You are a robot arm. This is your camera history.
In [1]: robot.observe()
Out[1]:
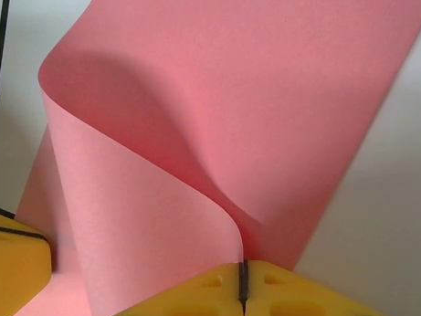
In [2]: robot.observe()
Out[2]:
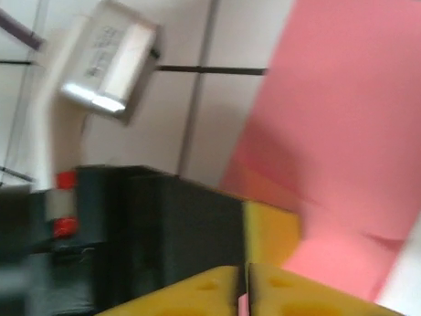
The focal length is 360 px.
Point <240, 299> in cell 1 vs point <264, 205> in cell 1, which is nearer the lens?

point <240, 299> in cell 1

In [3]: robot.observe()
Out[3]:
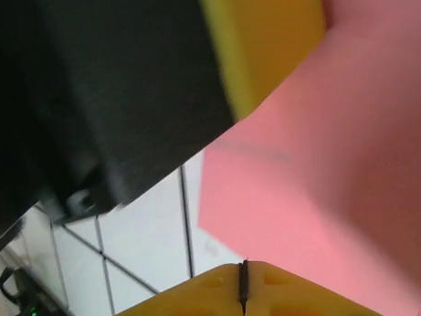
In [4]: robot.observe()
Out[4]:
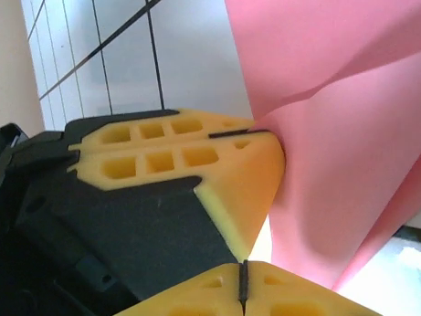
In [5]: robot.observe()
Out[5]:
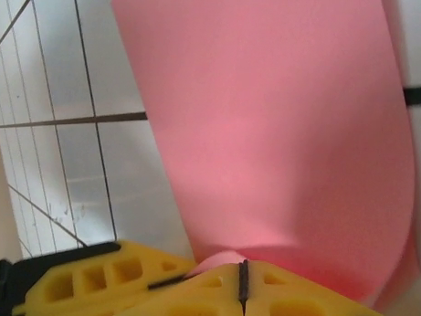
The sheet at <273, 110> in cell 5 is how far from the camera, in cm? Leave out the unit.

9.8

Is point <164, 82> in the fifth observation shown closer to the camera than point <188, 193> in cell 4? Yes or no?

no

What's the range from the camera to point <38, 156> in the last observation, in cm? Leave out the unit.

38.4

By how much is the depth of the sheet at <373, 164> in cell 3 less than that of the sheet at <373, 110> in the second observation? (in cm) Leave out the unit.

5.9

